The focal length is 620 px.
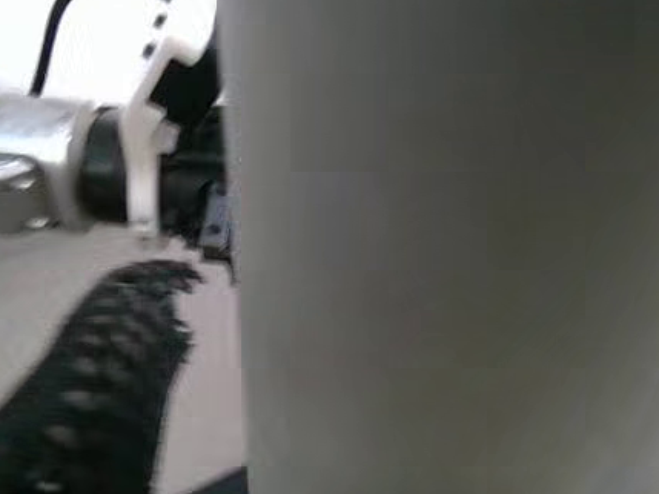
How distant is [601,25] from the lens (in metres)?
0.047

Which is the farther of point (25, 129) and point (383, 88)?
point (25, 129)

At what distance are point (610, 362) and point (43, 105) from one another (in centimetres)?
21.2

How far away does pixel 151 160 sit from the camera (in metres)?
0.214

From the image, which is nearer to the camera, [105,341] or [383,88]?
[383,88]

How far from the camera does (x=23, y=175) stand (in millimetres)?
210

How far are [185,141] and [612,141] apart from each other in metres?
0.191

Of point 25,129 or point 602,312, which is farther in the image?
point 25,129

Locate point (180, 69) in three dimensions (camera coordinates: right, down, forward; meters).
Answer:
(-0.049, -0.058, 0.200)

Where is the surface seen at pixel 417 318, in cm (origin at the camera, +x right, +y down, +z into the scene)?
(0.8, 0.7, 5.8)

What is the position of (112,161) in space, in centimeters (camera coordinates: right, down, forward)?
(-7.6, -3.0, 21.4)

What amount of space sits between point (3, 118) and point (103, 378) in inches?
7.00

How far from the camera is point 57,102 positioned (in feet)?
0.711

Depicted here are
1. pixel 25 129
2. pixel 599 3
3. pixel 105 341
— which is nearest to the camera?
pixel 599 3

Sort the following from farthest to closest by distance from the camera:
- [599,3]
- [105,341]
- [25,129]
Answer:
[25,129] > [105,341] > [599,3]

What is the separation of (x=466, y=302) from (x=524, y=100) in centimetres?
1.8

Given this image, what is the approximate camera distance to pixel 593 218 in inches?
2.04

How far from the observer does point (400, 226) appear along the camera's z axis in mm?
55

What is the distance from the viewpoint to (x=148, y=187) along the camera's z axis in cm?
21.9

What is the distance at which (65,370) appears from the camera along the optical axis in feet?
0.218

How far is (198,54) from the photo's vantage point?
19.5 centimetres
